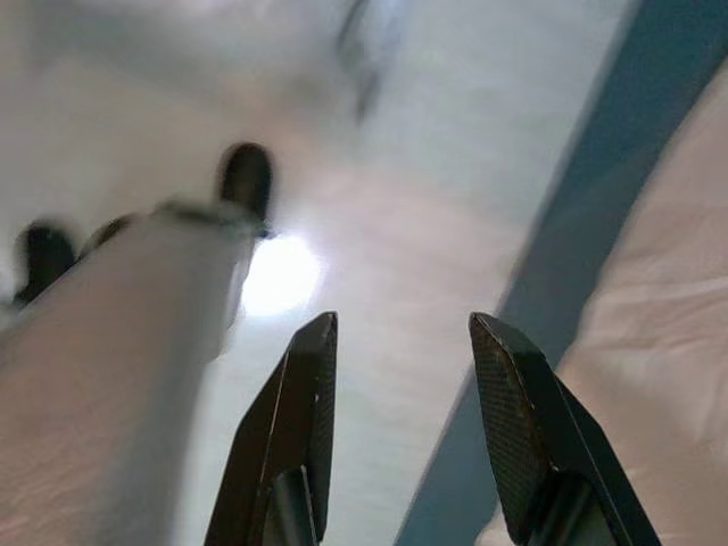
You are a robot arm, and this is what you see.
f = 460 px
Query: How much distance separates the camera from the point at 361,250 in mm? Answer in a sentence.
Result: The distance from the camera to the point at 361,250 comes out to 651 mm.
Query: How much distance separates the camera from the point at 283,523 in mm? Answer in a sentence.
Result: The distance from the camera to the point at 283,523 comes out to 69 mm.
Query: How much distance separates the camera from the point at 325,271 in mm? Answer in a sentence.
Result: The distance from the camera to the point at 325,271 comes out to 644 mm.
Query: How much distance separates the camera from the point at 289,373 in mm? Answer in a sentence.
Result: The distance from the camera to the point at 289,373 comes out to 86 mm.
Query: How much distance separates the camera from the point at 422,298 in mm? Answer in a sentence.
Result: The distance from the camera to the point at 422,298 comes out to 682 mm.
Query: How much distance separates the camera from the point at 232,464 in mm? Answer in a sentence.
Result: The distance from the camera to the point at 232,464 comes out to 72 mm.
Query: From where this photo was taken, how far away is the point at 435,452 in mm? Answer in a sentence.
Result: The point at 435,452 has a depth from the camera of 760 mm.
